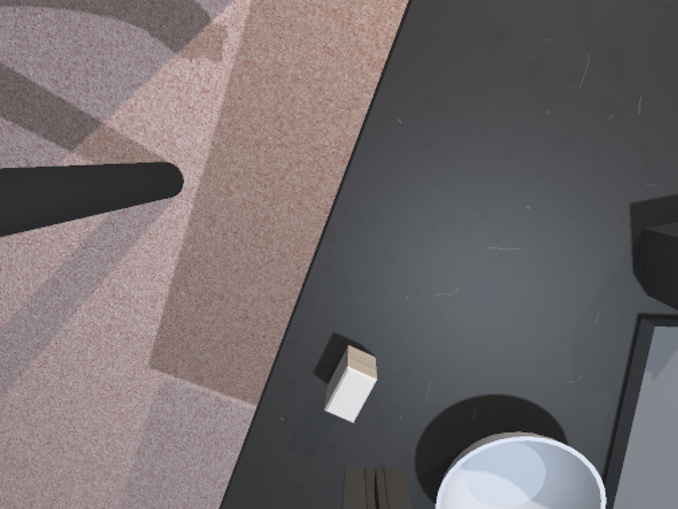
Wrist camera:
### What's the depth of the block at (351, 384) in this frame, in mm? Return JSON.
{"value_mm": 246}

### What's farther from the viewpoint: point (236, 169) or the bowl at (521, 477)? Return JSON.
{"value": "point (236, 169)"}

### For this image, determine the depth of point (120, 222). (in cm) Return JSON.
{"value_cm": 105.5}

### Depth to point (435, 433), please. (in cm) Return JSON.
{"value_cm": 28.6}

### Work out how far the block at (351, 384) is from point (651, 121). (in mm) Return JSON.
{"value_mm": 230}

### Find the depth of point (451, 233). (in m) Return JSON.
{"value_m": 0.251}

